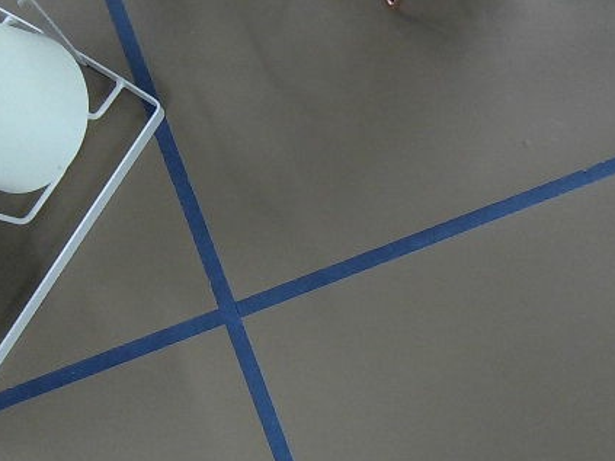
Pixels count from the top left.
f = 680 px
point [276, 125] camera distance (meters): 0.418
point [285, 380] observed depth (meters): 0.394
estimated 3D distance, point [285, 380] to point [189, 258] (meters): 0.092
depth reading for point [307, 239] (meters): 0.407
